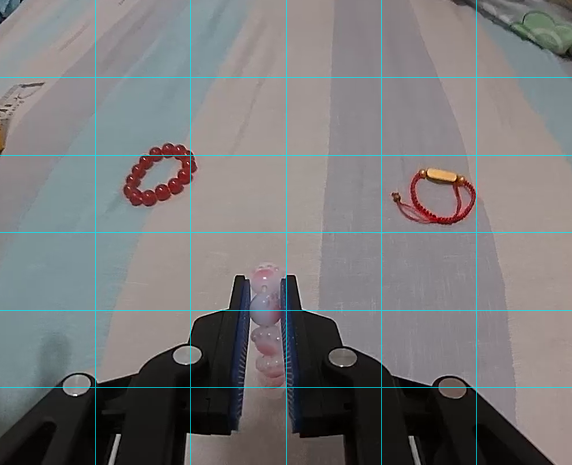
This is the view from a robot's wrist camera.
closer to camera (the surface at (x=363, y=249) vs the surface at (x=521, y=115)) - the surface at (x=363, y=249)
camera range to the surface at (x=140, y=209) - 30 centimeters
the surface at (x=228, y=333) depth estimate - 9 centimeters
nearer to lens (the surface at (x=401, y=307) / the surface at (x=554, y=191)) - the surface at (x=401, y=307)
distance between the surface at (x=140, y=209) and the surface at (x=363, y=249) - 20 centimeters
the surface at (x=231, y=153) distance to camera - 34 centimeters
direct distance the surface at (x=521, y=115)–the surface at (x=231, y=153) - 37 centimeters
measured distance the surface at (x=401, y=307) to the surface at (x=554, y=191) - 23 centimeters
